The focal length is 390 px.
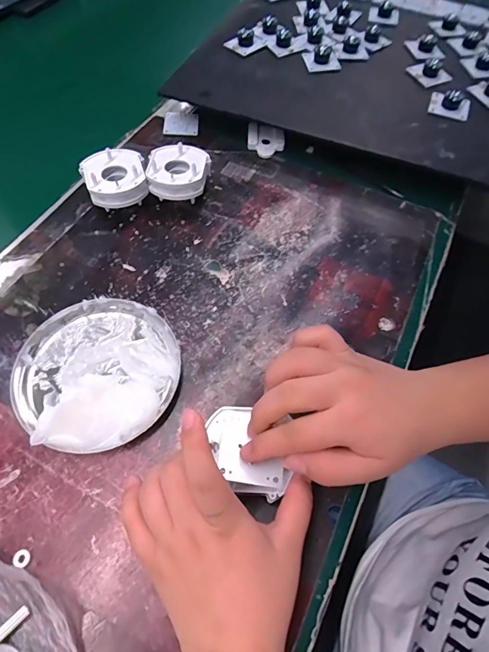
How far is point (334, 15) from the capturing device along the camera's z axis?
561mm

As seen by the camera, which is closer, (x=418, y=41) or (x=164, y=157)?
(x=164, y=157)

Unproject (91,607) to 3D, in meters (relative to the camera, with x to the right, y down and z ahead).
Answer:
(-0.097, 0.179, 0.246)

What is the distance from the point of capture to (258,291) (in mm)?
364

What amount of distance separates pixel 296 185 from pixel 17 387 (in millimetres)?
344

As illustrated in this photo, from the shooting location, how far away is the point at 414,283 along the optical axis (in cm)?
37.6

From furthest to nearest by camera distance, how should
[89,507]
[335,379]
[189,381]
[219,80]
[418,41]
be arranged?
[418,41] > [219,80] > [189,381] > [89,507] > [335,379]

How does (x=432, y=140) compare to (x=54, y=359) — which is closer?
(x=54, y=359)

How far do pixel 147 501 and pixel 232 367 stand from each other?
0.13m

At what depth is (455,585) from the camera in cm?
24.9

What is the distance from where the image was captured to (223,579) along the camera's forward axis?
0.672 feet

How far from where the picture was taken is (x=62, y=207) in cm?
41.4

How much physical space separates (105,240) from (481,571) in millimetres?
400

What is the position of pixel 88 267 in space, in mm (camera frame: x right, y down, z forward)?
(-150, -57, 373)

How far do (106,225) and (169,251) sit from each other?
0.247 feet

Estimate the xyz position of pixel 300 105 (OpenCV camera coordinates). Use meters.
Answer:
(0.065, -0.256, 0.451)

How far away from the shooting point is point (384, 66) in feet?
1.68

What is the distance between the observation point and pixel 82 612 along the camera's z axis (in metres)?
0.25

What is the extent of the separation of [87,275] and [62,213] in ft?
0.30

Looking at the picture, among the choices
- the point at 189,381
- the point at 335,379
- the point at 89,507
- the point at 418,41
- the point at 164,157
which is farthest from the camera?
the point at 418,41

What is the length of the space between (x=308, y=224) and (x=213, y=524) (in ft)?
1.00

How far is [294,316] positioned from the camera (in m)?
0.35
